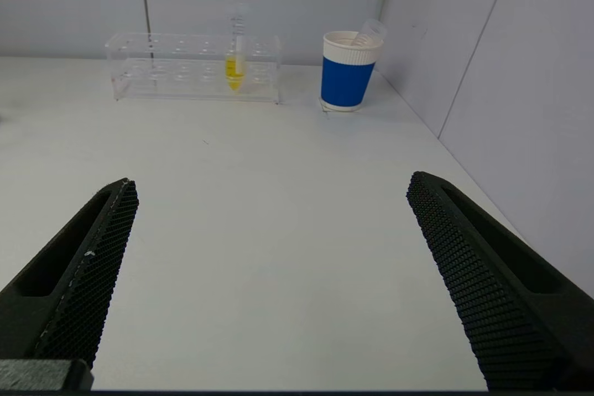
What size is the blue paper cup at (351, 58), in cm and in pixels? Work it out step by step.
Actual size ≈ 11.0 cm
Opposite edges: (349, 110), (353, 31)
Apparent size = √((353 - 349)² + (110 - 31)²) = 79 px
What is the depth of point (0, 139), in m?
0.418
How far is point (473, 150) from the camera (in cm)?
38.9
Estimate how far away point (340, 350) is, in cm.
22.8
